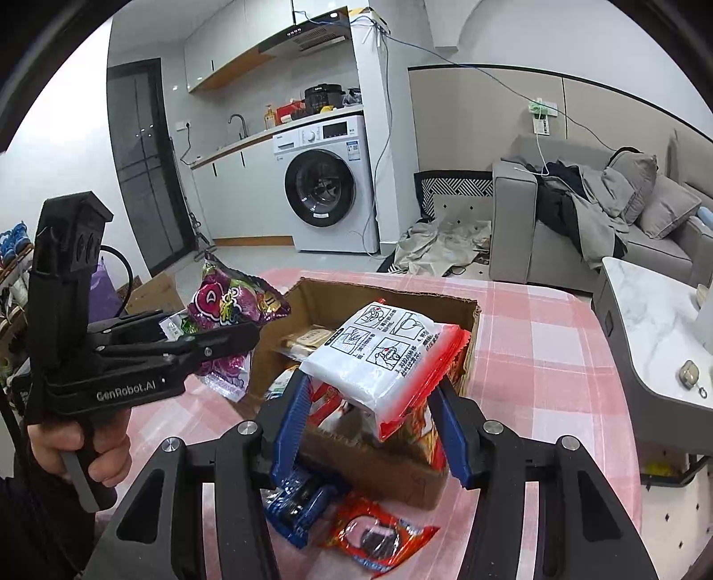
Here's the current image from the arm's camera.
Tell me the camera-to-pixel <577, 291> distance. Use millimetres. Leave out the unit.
1185
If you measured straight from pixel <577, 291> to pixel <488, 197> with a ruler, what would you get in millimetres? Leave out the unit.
977
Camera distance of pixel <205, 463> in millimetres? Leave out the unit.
62
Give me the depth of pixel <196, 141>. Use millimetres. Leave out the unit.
2161
